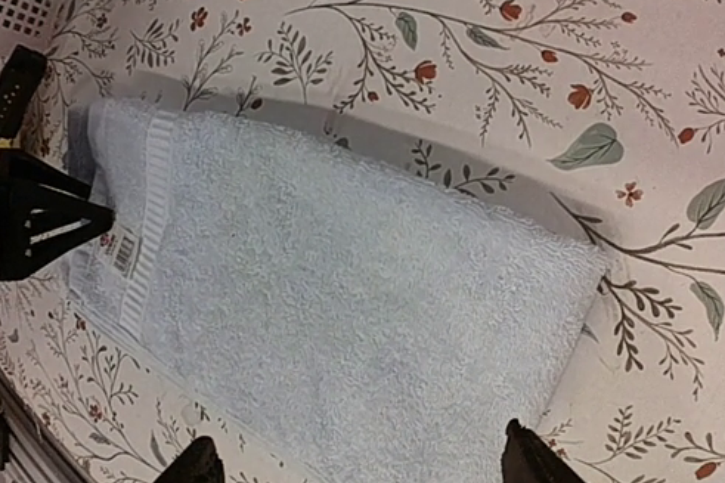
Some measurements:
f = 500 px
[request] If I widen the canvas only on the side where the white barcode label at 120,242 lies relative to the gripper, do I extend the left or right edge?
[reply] Left
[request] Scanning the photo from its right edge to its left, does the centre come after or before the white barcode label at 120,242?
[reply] Before
